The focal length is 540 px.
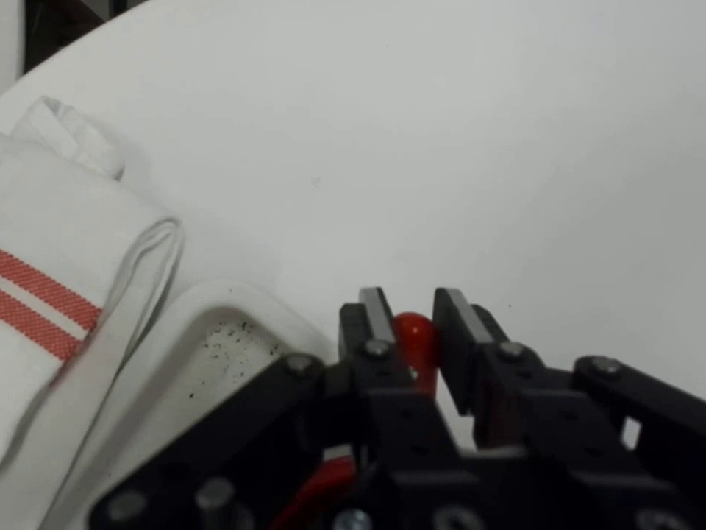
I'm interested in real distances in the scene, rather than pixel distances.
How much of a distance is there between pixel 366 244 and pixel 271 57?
10.8 centimetres

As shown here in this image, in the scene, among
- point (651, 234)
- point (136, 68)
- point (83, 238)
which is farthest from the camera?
point (136, 68)

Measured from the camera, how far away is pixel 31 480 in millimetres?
202

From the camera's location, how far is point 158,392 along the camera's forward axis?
0.783 feet

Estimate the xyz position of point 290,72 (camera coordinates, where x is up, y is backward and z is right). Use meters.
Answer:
(0.098, -0.272, -0.032)

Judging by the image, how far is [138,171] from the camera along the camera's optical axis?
0.881 feet

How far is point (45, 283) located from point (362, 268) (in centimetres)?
13.7

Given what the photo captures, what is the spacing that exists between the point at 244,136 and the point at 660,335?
212mm

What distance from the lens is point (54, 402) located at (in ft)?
0.673

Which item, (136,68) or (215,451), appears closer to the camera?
(215,451)

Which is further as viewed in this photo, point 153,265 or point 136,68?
point 136,68

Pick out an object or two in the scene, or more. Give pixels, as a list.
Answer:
- bowl (317, 489)

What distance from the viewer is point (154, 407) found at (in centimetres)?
24.2

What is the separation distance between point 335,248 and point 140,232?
0.091m

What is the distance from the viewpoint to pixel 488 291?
0.830 feet

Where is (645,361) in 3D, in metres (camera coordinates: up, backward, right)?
(-0.042, -0.245, 0.126)

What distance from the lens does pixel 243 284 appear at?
0.225 m

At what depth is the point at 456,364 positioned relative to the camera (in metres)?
0.154
